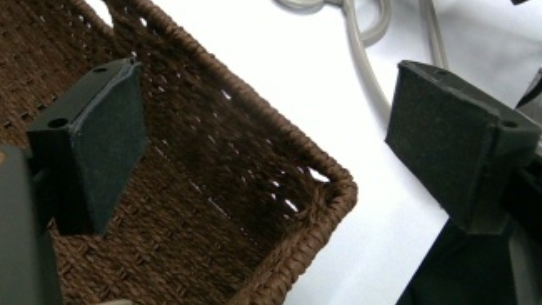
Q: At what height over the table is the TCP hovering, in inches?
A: Around 6 inches.
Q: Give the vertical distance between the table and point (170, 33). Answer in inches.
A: Around 5 inches.
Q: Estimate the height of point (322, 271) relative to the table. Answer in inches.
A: Around 0 inches.
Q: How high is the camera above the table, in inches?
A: Around 9 inches.
